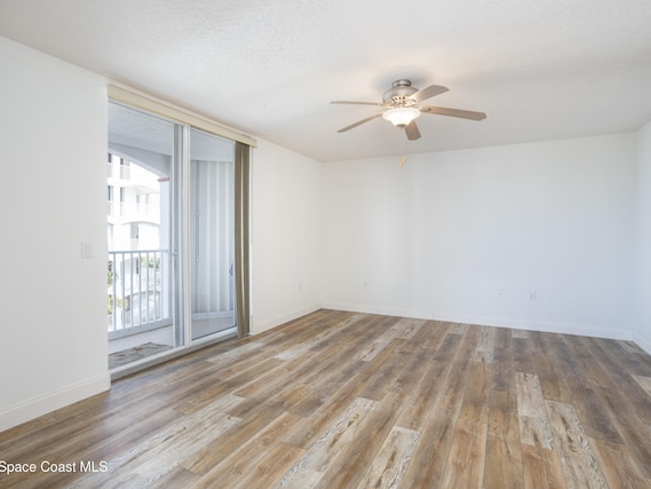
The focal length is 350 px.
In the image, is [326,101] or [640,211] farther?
[640,211]

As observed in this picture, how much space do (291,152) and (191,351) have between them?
121 inches

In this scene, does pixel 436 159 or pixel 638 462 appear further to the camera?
pixel 436 159

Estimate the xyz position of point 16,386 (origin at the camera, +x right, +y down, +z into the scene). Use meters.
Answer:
(-2.02, 0.92, 2.25)

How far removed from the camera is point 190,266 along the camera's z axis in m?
3.71

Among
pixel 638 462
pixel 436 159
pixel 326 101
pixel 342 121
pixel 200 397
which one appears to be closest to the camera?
pixel 638 462

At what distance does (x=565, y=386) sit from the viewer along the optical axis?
9.74 ft

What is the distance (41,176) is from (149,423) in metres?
1.83

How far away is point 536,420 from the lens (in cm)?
240

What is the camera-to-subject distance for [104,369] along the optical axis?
2.77 meters

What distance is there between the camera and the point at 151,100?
123 inches

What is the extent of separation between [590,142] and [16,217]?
589 cm

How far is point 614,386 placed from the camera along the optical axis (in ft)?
9.77

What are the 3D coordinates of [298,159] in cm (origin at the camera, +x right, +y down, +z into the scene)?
(-43, -131, 541)

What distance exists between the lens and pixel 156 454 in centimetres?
196

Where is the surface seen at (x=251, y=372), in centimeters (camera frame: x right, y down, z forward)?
(-68, 116, 318)

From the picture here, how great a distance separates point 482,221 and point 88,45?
4.79 m

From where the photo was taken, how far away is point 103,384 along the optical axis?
108 inches

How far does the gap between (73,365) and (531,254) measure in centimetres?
520

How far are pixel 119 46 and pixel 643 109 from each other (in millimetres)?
4632

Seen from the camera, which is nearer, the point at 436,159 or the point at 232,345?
the point at 232,345

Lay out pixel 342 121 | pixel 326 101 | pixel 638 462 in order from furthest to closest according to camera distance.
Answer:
pixel 342 121, pixel 326 101, pixel 638 462

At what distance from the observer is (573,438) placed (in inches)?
86.1
